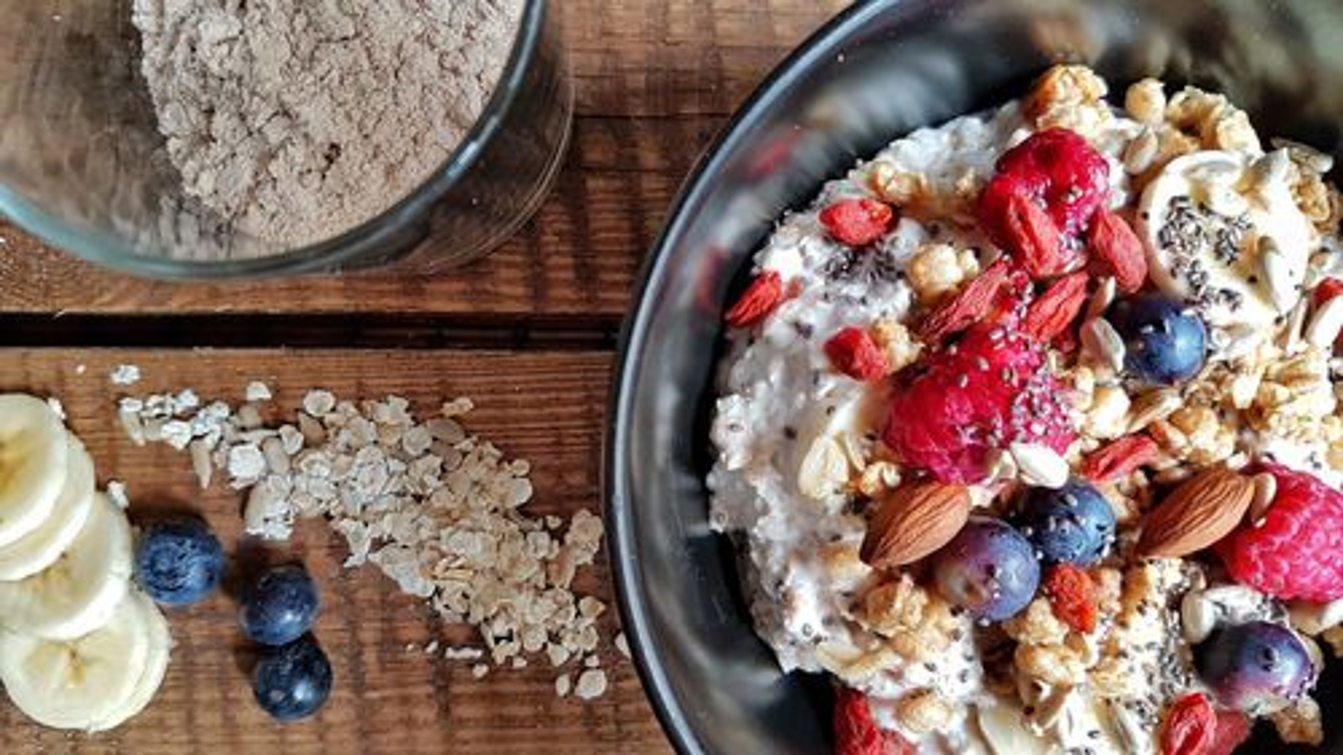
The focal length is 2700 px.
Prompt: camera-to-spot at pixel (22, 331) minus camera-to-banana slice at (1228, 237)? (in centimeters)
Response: 6.3

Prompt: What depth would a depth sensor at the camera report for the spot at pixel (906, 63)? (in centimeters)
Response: 39.3

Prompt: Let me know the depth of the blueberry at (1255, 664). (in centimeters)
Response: 36.9

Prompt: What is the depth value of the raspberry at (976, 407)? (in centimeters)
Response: 36.4

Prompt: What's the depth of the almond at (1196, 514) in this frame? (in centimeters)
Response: 36.8

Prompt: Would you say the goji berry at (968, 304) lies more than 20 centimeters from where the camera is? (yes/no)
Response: Yes.

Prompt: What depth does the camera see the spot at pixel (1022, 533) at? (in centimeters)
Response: 37.3

